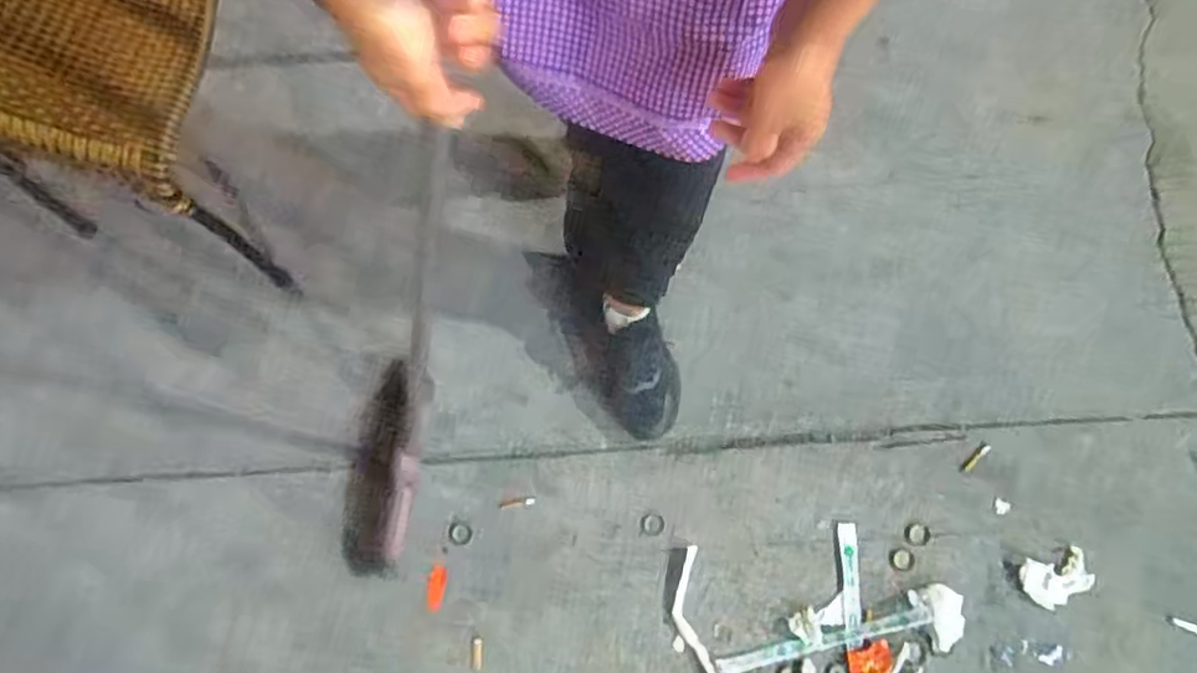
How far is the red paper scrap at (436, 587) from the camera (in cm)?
103.8
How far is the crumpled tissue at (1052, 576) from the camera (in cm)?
101.9
